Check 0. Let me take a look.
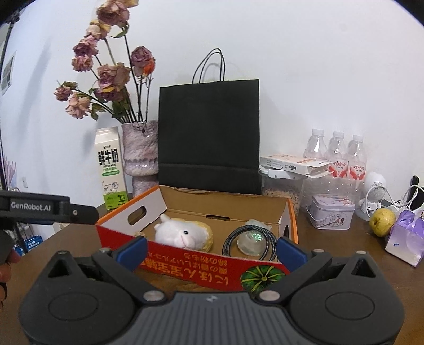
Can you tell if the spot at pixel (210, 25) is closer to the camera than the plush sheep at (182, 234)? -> No
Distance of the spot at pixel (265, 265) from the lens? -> Around 0.220 m.
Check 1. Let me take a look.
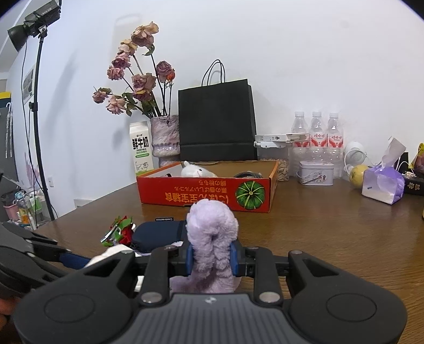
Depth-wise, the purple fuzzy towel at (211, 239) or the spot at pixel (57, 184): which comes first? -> The purple fuzzy towel at (211, 239), by the look of it.
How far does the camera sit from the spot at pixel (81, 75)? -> 0.948 m, roughly.
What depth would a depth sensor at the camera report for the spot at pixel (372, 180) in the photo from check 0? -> Close to 0.401 m.
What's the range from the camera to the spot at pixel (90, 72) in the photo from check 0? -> I'd estimate 0.578 m.
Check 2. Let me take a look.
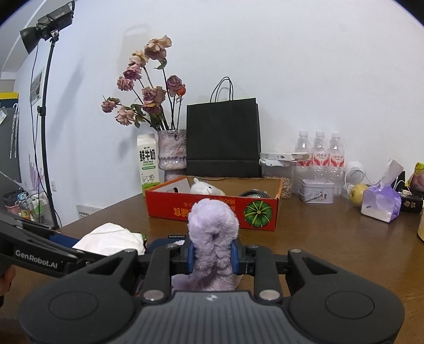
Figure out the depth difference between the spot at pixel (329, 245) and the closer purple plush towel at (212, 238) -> It's 0.191 m deeper.
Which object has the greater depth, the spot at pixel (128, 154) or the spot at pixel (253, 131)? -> That would be the spot at pixel (128, 154).
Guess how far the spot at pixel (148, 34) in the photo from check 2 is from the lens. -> Its depth is about 0.726 m.
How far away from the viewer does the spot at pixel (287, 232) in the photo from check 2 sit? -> 0.377 m or so.
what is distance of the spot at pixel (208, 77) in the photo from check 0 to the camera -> 0.495 m or so.
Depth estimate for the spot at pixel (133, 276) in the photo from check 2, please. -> Approximately 0.078 m.
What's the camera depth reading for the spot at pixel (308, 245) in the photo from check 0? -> Somewhere near 0.356 m.
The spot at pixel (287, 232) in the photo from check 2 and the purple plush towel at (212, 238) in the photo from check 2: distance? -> Approximately 0.306 m.
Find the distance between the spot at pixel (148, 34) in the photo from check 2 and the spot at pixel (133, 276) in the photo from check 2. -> About 1.097 m.
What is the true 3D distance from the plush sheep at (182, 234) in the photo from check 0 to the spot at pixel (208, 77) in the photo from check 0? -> That's roughly 0.449 m.
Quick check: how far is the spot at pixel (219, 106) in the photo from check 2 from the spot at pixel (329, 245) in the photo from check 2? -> About 0.522 m, straight-line.
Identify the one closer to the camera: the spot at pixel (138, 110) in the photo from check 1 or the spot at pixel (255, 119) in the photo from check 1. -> That would be the spot at pixel (255, 119) in the photo from check 1.
